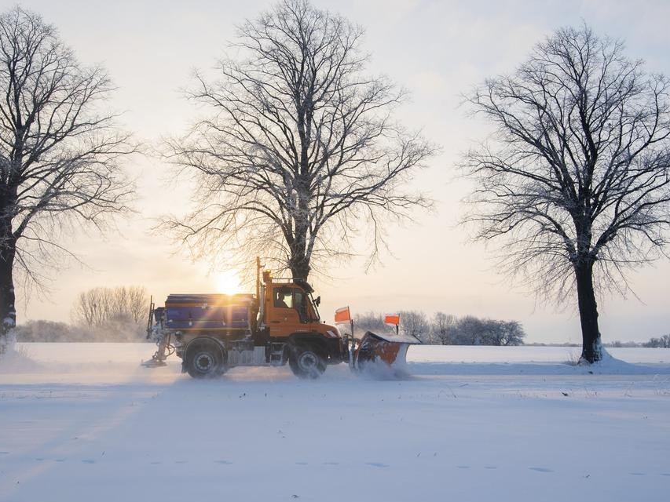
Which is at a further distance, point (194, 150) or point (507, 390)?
point (194, 150)

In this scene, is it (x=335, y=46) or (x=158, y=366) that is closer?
(x=158, y=366)

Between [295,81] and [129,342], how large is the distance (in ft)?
111

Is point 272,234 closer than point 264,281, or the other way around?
point 264,281

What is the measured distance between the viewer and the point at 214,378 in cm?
1547

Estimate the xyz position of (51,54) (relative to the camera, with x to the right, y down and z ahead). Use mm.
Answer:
(-10880, -7560, 20885)

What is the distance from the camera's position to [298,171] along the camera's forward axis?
71.4 ft

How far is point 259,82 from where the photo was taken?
21755 mm

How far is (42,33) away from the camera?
2072cm

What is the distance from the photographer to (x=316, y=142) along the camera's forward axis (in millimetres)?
21552

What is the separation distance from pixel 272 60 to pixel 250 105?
211 cm

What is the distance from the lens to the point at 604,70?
23.5m

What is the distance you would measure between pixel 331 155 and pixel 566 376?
11234mm

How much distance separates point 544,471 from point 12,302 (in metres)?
20.0

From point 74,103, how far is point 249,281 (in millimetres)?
9628

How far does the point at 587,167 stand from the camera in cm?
2330

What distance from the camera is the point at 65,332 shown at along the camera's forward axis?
5583cm

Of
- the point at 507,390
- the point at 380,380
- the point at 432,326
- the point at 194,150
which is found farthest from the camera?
the point at 432,326

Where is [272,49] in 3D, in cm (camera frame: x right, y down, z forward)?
(-250, -793, 2215)

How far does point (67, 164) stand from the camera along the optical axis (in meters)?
20.0

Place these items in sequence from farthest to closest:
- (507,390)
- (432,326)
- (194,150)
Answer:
(432,326) → (194,150) → (507,390)

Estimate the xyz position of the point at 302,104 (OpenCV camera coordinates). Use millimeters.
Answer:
(-1305, -5690, 21902)

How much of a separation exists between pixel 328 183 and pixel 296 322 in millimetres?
6799
